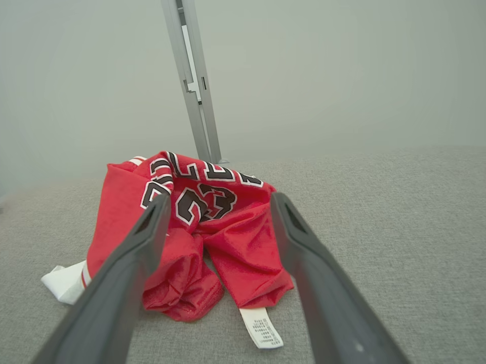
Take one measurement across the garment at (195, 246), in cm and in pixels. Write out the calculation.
Actual size: about 14.0 cm
Opposite edges: (177, 320), (215, 165)
Size in the image = sqrt((215 - 177)^2 + (320 - 165)^2) = 160 px
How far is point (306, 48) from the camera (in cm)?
62.7
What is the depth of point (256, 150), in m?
0.782
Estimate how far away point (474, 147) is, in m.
0.385
